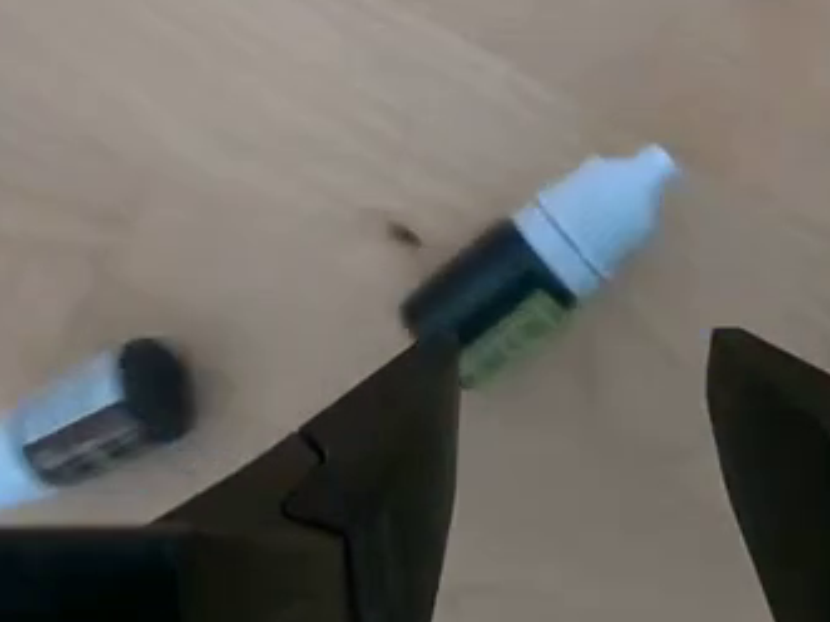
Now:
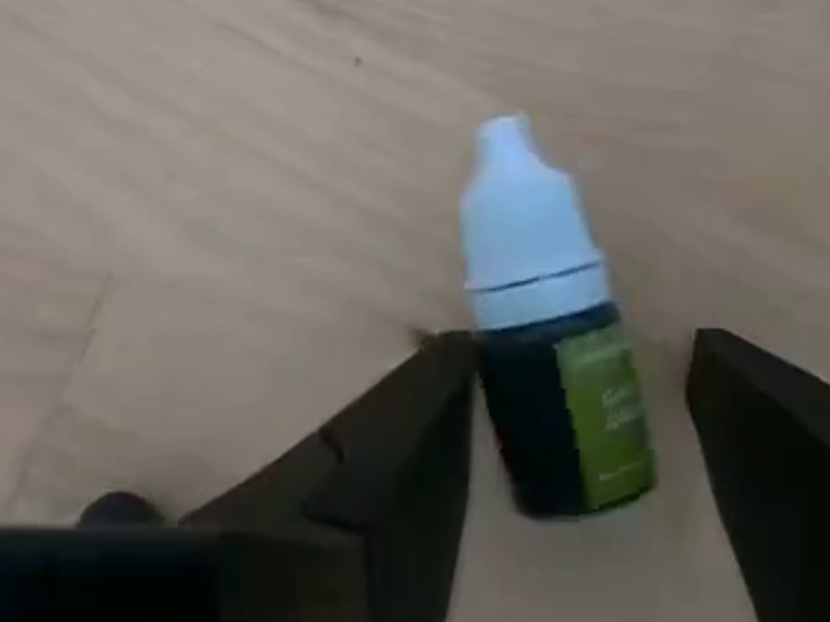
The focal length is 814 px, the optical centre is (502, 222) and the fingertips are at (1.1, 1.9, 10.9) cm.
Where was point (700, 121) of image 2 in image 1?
[636, 69]
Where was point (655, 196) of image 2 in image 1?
[599, 126]
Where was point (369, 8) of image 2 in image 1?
out of view
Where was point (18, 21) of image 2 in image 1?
out of view
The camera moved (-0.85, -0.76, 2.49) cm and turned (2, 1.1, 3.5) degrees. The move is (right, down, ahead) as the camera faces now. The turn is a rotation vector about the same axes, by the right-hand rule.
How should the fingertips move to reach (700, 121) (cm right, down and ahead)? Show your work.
Match in image 1: (636, 69)
Lens distortion: small
With the camera's turn undone = (636, 69) rotated by (-2, -1.1, -3.5) degrees = (611, 91)
Shift in x = 611 - 700 = -89 px
Pixels from centre = 611 - 502 = 109 px
Depth = (focal length * move right - pixels from centre * move ahead) / shift = (814 * (-0.85) - 109 * 2.49) / (-89) = (-691.9 - 271.41) / (-89) = -963.31 / (-89) = 10.8 cm
Right of the camera = (x - centre x) * depth / focal length = (700 - 502) * 10.8 / 814 = 2.6 cm
Down from the camera = (y - centre y) * depth / focal length = (121 - 222) * 10.8 / 814 = -1.3 cm
Offset = (right, down, depth) - fingertips = (2.6, -1.3, 10.8) - (1.1, 1.9, 10.9) = (1.5, -3.2, -0.1) cm
Is that point where the fingertips would close? no
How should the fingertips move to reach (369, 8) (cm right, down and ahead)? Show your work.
Match in image 1: out of view, so can't triangulate
Depth: about 10.5 cm
Right of the camera = (x - centre x) * depth / focal length = (369 - 502) * 10.5 / 814 = -1.7 cm
Down from the camera = (y - centre y) * depth / focal length = (8 - 222) * 10.5 / 814 = -2.8 cm
Offset = (right, down, depth) - fingertips = (-1.7, -2.8, 10.5) - (1.1, 1.9, 10.9) = (-2.8, -4.7, -0.4) cm
Is that point where the fingertips would close? no
